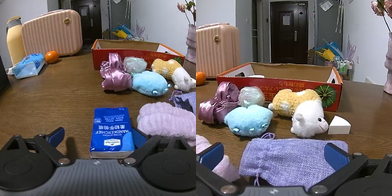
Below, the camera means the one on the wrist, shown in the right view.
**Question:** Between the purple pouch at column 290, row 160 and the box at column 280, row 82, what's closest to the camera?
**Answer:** The purple pouch

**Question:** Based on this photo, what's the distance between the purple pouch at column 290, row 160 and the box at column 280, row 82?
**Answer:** 21.8 centimeters

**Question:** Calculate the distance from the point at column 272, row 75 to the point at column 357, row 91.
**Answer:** 32.4 centimeters

